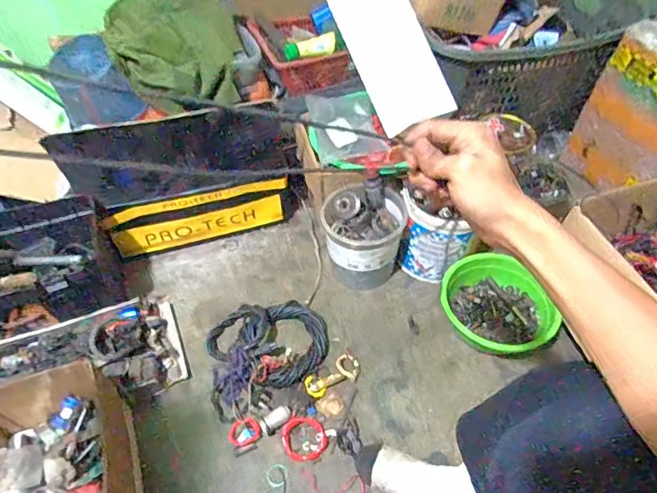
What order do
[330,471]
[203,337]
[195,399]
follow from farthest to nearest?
1. [203,337]
2. [195,399]
3. [330,471]

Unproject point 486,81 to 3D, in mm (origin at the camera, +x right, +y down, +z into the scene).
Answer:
(358, -369, 1060)

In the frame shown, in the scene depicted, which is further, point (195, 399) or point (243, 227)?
point (243, 227)

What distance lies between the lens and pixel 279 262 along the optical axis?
104.2cm

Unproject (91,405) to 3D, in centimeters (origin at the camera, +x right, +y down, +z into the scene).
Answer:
(-38.8, 26.1, 70.9)

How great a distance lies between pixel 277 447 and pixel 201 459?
0.135m

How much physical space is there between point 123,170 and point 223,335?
1.315 feet

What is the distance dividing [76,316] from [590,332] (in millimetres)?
888

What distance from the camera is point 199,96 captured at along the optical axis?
0.965 metres

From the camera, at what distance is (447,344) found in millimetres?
899

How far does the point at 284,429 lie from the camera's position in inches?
30.34

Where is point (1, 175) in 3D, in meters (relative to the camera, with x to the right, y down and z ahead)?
(-0.628, -0.132, 0.885)

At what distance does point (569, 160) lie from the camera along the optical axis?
1220mm

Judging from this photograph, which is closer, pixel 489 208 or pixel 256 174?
pixel 489 208

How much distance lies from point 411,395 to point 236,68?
30.36 inches

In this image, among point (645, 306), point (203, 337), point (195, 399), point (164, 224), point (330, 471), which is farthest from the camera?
point (164, 224)

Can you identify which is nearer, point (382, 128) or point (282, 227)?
point (382, 128)

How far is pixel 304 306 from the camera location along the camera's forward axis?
0.938 metres

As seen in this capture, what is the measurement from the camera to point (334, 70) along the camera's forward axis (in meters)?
1.084

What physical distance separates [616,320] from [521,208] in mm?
108

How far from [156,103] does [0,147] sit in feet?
1.042

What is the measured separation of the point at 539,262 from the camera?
35.2cm

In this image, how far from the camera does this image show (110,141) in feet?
3.050
